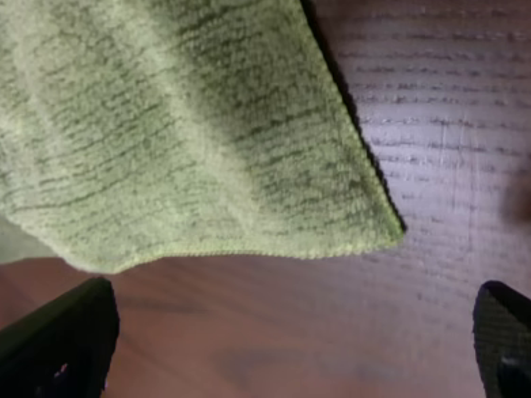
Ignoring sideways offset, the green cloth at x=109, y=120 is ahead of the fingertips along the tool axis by 0.054 m.
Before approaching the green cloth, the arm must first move 0.056 m left and 0.024 m up.
